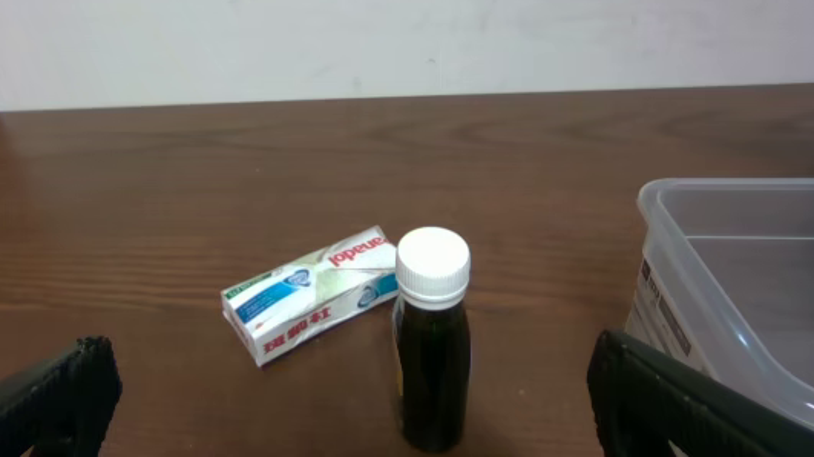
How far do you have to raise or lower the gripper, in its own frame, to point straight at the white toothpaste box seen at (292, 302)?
4.7 inches down

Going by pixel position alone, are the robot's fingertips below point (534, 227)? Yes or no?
Yes

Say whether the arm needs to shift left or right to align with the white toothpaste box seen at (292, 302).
Left

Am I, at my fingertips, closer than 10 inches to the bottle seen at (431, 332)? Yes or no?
Yes

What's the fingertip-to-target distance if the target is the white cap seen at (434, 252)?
4.3 inches

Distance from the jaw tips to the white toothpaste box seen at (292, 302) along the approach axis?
6.3 inches

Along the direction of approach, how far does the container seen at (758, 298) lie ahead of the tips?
6.1 inches

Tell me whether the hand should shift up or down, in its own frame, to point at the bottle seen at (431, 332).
Down

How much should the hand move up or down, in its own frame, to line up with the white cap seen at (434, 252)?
1.6 inches down

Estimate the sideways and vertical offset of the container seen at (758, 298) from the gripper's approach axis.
9.5 inches to the right / 4.4 inches down

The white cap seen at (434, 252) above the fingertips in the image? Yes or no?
Yes

